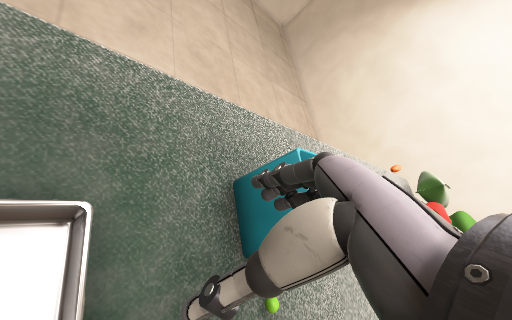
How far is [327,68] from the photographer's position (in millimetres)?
2941

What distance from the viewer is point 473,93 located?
6.251ft

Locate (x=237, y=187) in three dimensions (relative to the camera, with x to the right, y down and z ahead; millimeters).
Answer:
(-31, 46, 371)

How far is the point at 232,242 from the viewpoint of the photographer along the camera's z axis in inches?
13.26

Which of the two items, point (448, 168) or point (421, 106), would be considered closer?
point (448, 168)

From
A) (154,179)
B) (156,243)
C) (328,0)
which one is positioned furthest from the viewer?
(328,0)

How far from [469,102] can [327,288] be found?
235.2 cm

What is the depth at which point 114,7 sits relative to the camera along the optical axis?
1356 millimetres

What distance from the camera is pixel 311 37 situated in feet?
10.513

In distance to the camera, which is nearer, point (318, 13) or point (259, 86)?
point (259, 86)

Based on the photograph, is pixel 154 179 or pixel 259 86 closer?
pixel 154 179

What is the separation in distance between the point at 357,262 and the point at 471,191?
2.478 m

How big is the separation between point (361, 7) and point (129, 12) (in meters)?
2.654

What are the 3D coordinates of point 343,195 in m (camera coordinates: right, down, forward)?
(0.032, 0.013, 0.083)

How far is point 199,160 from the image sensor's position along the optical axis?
13.88 inches

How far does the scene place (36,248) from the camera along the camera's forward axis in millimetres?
187

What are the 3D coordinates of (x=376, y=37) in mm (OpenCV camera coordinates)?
(1382, -1405, 2556)

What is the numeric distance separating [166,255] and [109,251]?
0.060 m

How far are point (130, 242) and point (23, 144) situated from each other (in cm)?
13.7

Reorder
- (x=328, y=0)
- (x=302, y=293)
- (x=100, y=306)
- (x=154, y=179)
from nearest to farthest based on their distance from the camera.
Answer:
(x=100, y=306) → (x=154, y=179) → (x=302, y=293) → (x=328, y=0)

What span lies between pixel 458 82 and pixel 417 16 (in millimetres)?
858

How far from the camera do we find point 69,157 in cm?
23.2

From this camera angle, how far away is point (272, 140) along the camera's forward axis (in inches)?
20.98
